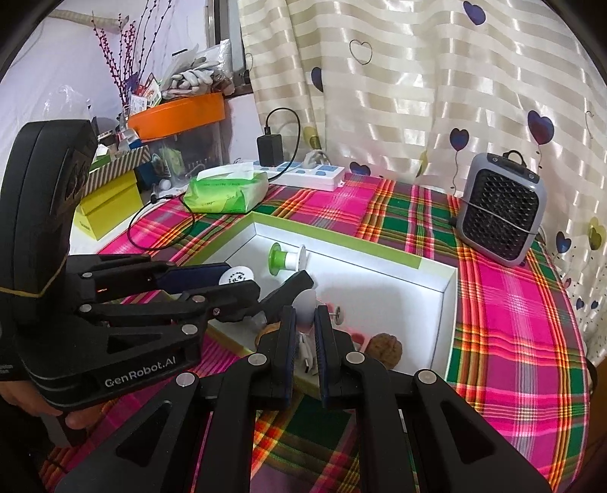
* **depth reading for the walnut near x=385, y=347:** 5.8 inches
* **measured distance the walnut near x=385, y=347 to the spot at pixel x=145, y=202:** 21.7 inches
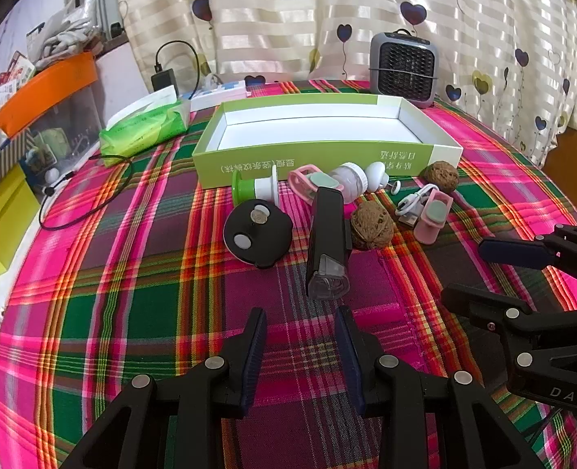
* **depth reading for the green-and-white spool near x=255, y=186:** 6.6 inches
* **measured distance the grey mini fan near x=404, y=68 to the spot at pixel x=311, y=158:** 11.8 inches
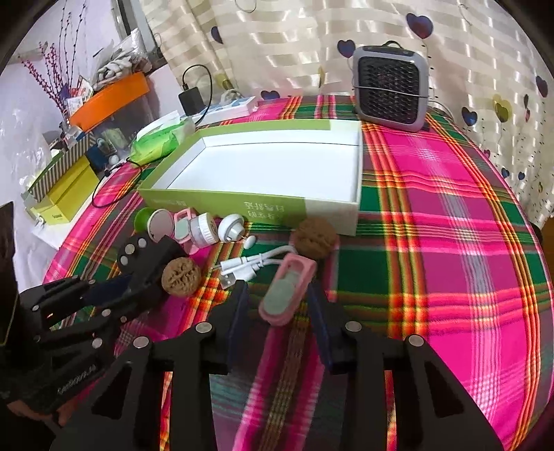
* **depth reading for the big green box near x=221, y=199:** 6.9 inches
* **measured distance the pink case near x=287, y=291 to the small white jar near x=204, y=230:** 3.4 inches
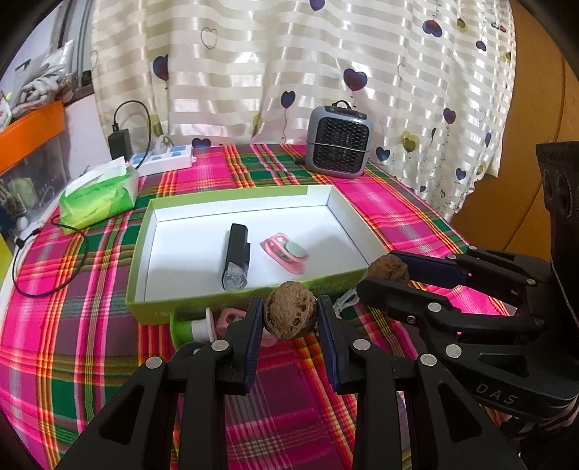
* **depth reading for the black light near x=236, y=257:** 7.6 inches
* **measured distance the green box near x=224, y=302 to the black light near x=236, y=257:** 1.9 inches
